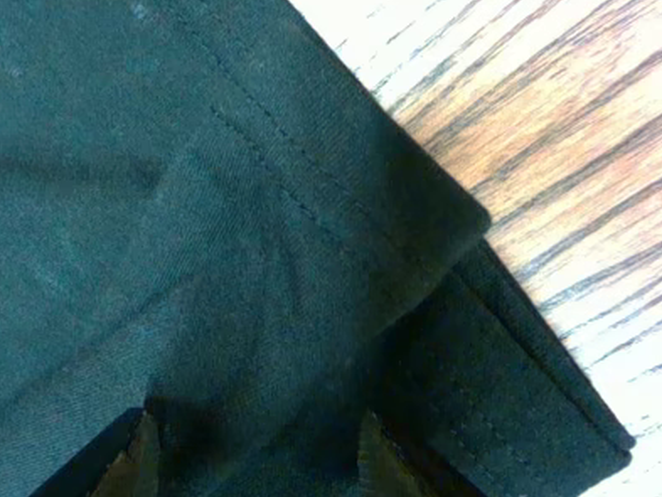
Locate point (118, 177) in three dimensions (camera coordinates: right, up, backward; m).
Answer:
(-0.047, 0.016, -0.115)

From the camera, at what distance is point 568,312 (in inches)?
4.68

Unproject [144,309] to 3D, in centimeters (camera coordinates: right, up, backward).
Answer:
(-4.2, -1.4, -11.7)

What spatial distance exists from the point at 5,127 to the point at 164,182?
0.040 metres

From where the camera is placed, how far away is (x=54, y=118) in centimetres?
11.4

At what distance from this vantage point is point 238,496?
124 millimetres

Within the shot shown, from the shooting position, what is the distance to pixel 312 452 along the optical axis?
0.397ft

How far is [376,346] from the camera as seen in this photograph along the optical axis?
4.51 inches

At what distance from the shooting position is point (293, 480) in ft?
0.402

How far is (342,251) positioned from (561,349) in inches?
1.94

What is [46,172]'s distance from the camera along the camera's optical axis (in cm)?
11.6

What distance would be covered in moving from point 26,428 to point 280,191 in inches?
3.51

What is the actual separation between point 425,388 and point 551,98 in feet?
0.205

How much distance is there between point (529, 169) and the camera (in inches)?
4.48

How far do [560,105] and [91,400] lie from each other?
4.69 inches

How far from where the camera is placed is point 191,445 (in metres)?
0.119

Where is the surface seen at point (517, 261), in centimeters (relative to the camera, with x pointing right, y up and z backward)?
(3.8, -0.3, -11.8)
